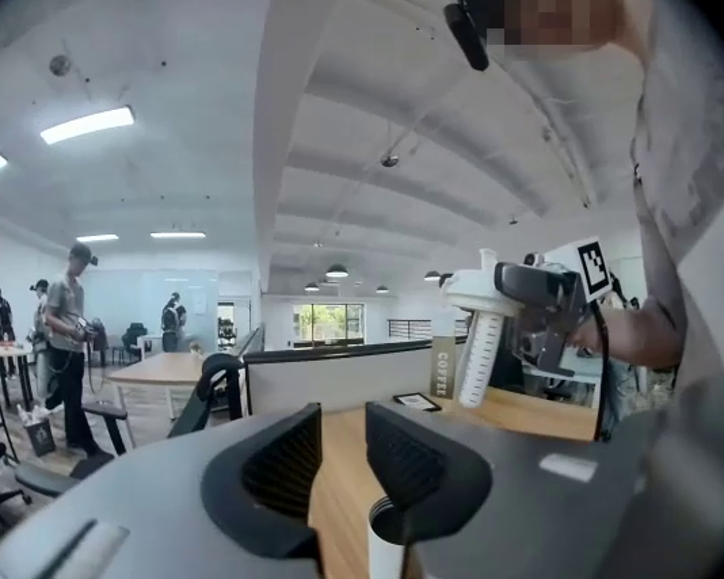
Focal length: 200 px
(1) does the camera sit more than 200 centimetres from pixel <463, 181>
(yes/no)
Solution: Yes.
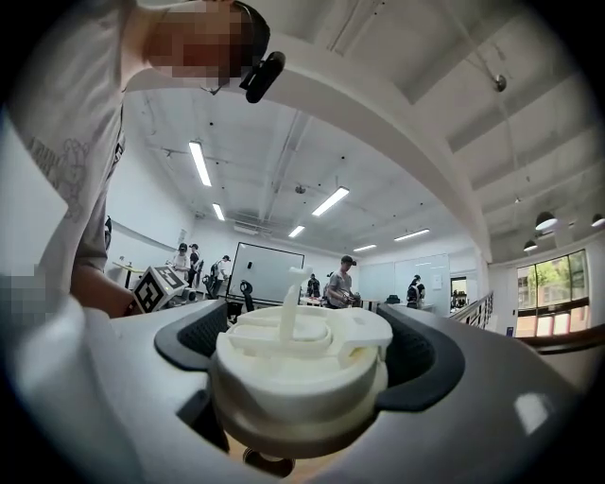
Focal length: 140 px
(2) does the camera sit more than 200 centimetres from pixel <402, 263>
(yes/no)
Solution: Yes.
